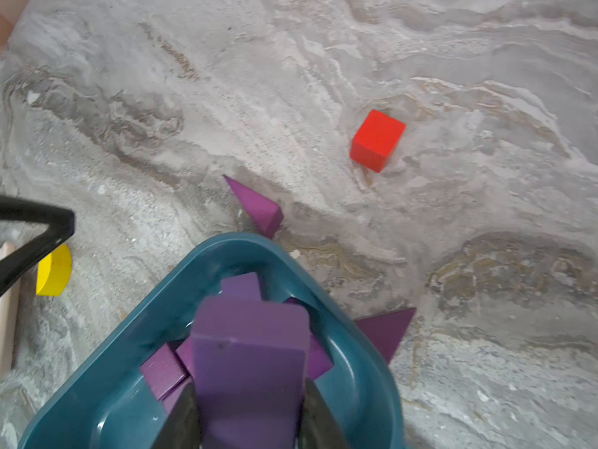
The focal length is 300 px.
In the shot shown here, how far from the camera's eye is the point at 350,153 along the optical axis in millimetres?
270

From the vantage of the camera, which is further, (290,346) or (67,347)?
(67,347)

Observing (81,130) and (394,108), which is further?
(81,130)

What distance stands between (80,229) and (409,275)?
32.1cm

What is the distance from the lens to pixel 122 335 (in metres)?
0.191

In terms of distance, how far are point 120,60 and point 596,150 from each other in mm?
462

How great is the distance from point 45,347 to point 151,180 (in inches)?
7.35

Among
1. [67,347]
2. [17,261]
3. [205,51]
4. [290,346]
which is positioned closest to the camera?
[290,346]

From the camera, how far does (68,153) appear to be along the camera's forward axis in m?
0.307

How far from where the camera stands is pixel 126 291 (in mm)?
262

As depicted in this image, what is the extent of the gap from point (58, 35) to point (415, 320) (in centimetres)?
52.7

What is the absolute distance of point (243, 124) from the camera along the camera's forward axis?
29.6cm

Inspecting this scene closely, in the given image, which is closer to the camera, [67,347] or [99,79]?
[67,347]

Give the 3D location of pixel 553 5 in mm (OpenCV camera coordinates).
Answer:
(213, -174, 295)

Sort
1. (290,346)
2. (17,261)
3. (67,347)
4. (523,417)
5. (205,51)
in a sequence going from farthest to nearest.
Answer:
(205,51) > (67,347) > (523,417) > (17,261) > (290,346)

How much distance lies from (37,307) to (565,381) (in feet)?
1.462

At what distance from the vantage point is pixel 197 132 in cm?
29.8

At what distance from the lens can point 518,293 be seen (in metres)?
0.241

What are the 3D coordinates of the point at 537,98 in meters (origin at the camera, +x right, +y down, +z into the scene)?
(0.189, -0.095, 0.276)

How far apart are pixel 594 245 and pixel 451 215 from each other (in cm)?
9.0

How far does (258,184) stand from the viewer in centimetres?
27.8

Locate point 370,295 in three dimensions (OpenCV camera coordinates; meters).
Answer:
(0.054, 0.053, 0.247)

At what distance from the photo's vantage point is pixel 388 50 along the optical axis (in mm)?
300
